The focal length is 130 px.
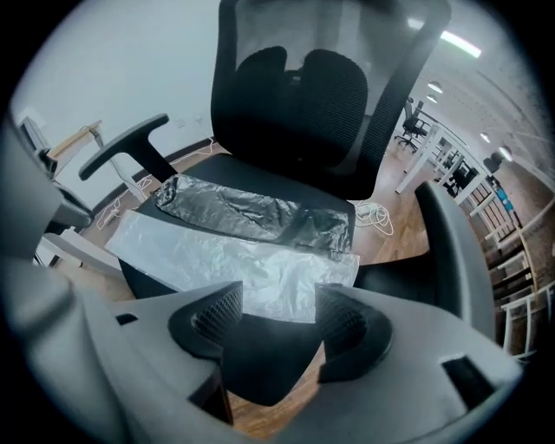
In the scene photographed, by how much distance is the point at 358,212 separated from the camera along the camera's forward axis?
0.787 metres

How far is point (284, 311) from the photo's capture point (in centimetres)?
14.9

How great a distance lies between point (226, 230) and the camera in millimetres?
218

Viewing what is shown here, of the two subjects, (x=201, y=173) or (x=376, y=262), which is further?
(x=376, y=262)

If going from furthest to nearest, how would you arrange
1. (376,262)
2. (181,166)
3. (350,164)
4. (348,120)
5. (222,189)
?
(181,166)
(376,262)
(222,189)
(350,164)
(348,120)

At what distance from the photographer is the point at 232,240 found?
7.69 inches

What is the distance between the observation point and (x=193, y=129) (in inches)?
40.24

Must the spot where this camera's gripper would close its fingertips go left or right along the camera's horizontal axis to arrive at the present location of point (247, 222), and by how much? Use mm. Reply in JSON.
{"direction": "left", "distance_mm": 48}

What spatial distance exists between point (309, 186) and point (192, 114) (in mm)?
1442

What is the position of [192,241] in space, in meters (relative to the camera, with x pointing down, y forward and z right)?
(0.036, 0.193, -0.145)

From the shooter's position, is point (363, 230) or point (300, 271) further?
point (363, 230)

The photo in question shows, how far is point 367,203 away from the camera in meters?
0.826

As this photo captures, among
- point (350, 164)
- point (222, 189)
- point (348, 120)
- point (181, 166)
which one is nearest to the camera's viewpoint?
point (348, 120)

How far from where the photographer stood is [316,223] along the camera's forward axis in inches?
8.89

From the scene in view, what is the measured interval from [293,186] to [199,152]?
4.507 feet

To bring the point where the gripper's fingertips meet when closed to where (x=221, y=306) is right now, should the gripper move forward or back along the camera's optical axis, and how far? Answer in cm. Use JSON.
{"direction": "back", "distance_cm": 2.9}

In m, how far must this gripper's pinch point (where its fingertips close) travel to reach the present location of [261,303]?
0.075

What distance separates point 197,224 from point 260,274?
15.4 centimetres

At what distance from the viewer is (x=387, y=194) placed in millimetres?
888

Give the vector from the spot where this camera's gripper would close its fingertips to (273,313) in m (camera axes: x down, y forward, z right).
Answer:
(0.069, 0.042, 0.000)

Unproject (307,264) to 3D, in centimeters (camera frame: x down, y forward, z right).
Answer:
(6.3, 17.5, 4.0)

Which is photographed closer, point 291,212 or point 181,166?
point 291,212

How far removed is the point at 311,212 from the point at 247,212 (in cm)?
12.0

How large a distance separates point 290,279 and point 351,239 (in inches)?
5.33

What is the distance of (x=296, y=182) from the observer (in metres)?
0.304

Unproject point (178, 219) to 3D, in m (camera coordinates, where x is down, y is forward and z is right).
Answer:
(0.000, 0.226, -0.204)

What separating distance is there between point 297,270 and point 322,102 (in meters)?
0.266
